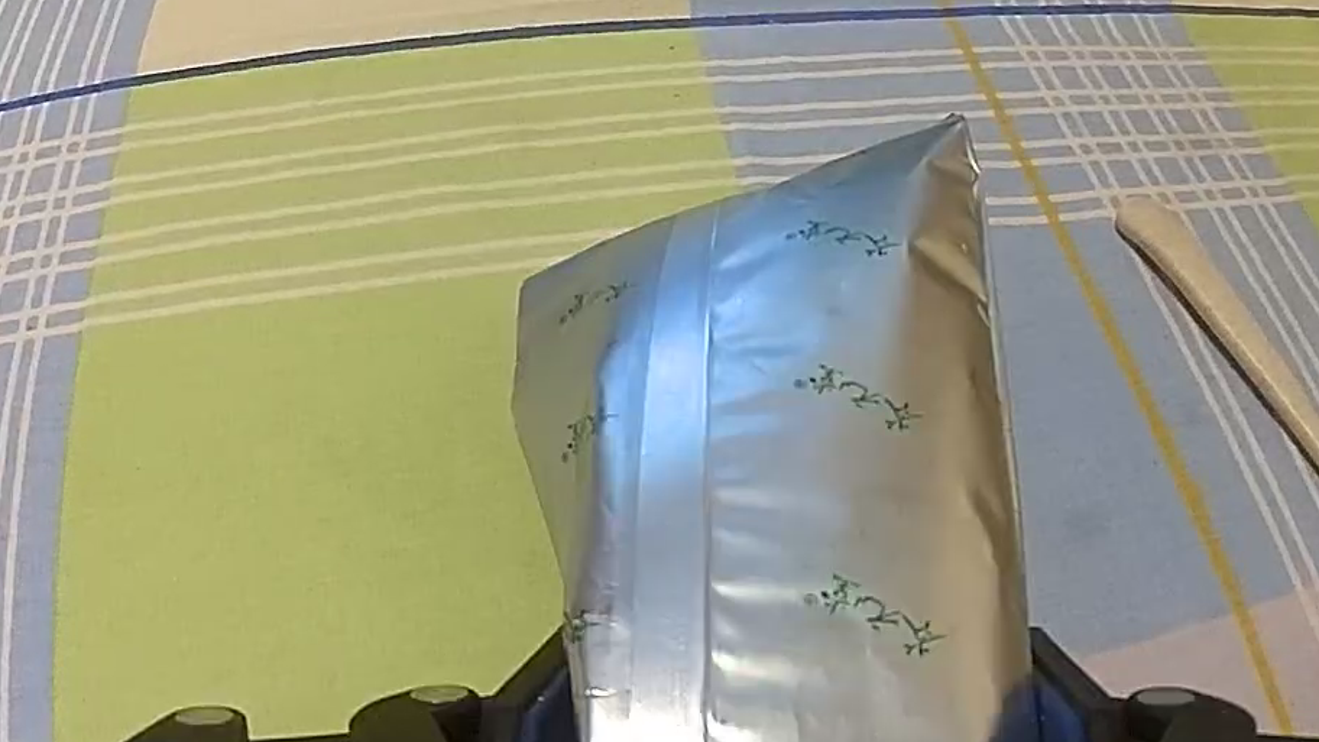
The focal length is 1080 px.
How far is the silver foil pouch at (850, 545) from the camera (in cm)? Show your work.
Physical size ≈ 5.7 cm
Edge pixels: (562, 574), (1017, 529)
Size in the image = √((1017 - 562)² + (574 - 529)²) = 457 px
Distance = focal length × physical size / size in the image = 1080 × 5.7 / 457 = 13.5 cm
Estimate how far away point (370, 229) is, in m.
0.212
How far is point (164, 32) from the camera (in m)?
0.234
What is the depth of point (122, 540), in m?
0.168
